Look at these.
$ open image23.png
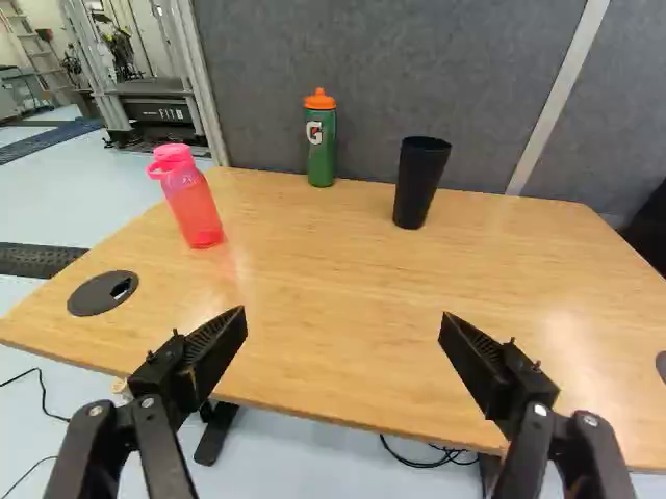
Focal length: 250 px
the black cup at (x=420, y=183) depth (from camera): 46.0 cm
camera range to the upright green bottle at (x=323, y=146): 60.3 cm
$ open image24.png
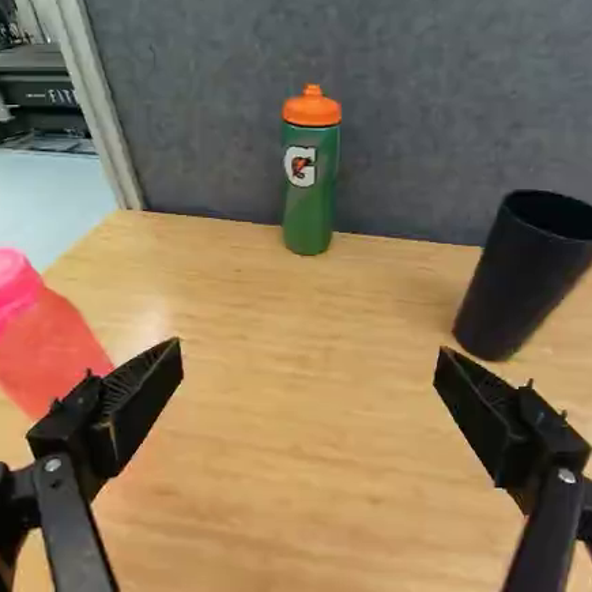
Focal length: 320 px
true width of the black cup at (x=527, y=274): 8.6 cm
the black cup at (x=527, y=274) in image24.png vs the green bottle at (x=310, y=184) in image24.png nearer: The black cup
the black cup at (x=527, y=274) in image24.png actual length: 17.8 cm
